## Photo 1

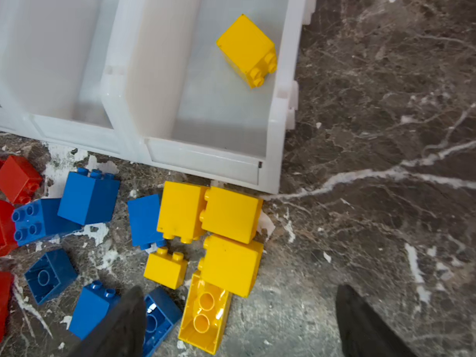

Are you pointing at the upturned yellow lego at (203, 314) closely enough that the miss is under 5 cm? no
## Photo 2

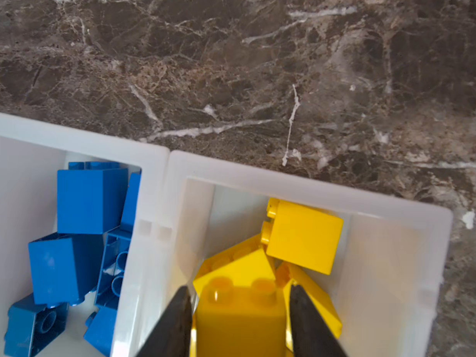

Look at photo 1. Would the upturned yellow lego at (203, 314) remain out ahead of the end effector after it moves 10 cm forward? no
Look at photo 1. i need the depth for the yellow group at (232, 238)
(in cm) Roughly 19.4 cm.
